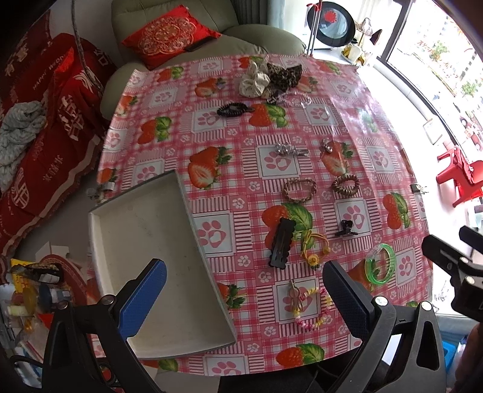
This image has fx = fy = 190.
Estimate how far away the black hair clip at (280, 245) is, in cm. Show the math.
Physical size ≈ 7.7 cm
Edge pixels: (276, 267), (287, 219)
Size in pixels = √((287 − 276)² + (267 − 219)²) = 49 px
Distance = focal length × physical size / size in pixels = 190 × 7.7 / 49 = 29.9 cm
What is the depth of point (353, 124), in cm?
35.9
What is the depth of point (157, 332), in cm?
24.0
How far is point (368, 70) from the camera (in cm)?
128.8
